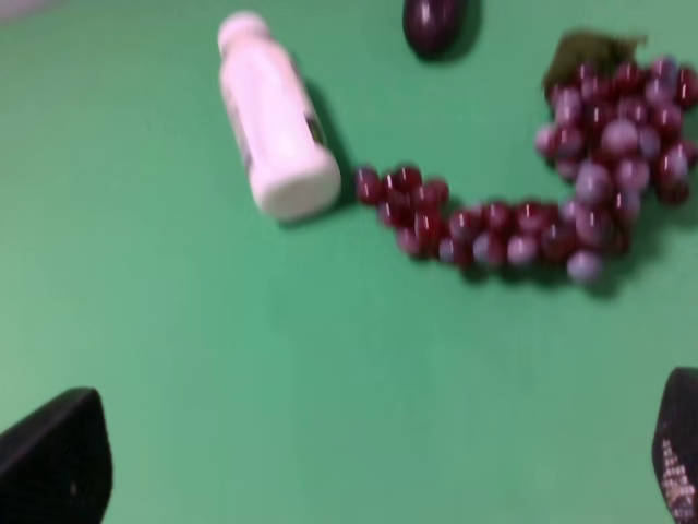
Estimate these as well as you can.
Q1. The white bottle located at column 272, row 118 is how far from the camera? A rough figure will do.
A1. Around 372 mm

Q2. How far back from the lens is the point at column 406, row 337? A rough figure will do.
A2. Around 345 mm

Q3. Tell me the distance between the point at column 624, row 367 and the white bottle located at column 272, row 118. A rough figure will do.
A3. Around 225 mm

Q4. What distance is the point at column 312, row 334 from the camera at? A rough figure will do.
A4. Around 354 mm

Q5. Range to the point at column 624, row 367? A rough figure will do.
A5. Around 315 mm

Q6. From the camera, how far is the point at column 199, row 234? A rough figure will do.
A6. Around 405 mm

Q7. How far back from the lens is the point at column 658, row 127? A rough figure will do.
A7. Around 336 mm

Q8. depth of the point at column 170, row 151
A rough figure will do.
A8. Around 448 mm

